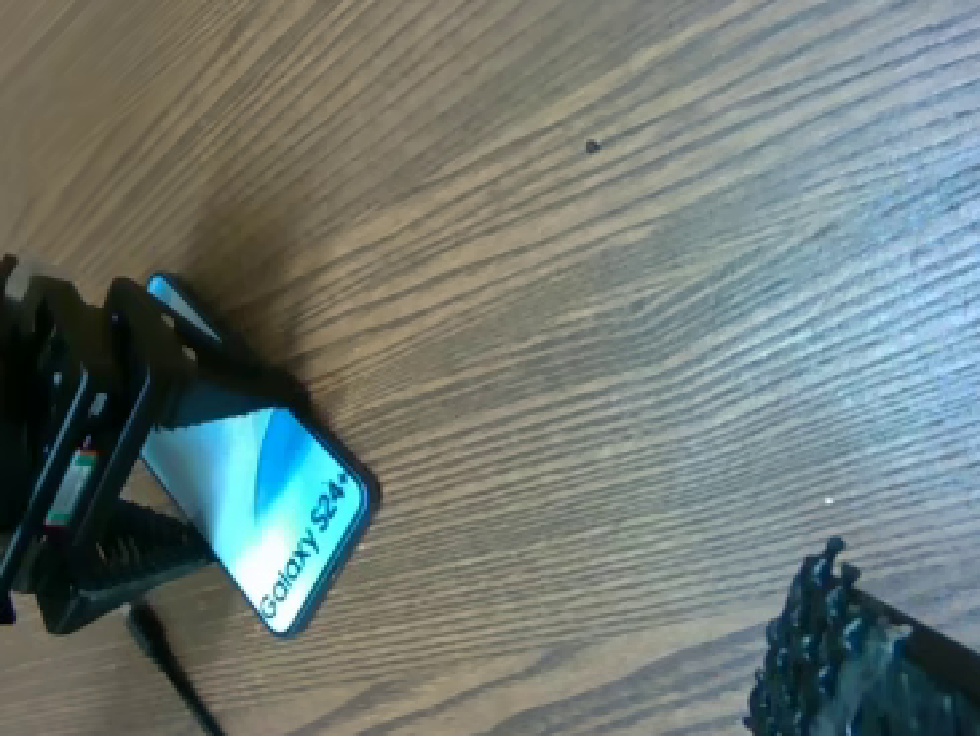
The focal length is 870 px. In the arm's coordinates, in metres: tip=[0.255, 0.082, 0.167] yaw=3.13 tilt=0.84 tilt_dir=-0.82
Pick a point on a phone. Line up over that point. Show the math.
Phone: pixel (266, 483)
Spot straight below the gripper: (767, 498)
Error right in the image ≈ -0.180 m
Error up in the image ≈ -0.004 m
Image right, in the arm's axes = (cos(yaw), sin(yaw)) = (cos(3.13), sin(3.13)) = (-1.000, 0.012)
Image up, in the arm's axes = (-sin(yaw), cos(yaw)) = (-0.012, -1.000)
Move = error right × image right + error up × image up = -0.180 × (-1.000, 0.012) + (-0.004) × (-0.012, -1.000) = (0.180, 0.002) m
New position = tip + move = (0.255, 0.082) + (0.180, 0.002) = (0.435, 0.084) m
Distance to move = √(0.180² + 0.002²) = 0.180 m
Lined up already (within 0.02 m)? 0.180 ≥ 0.02, so no
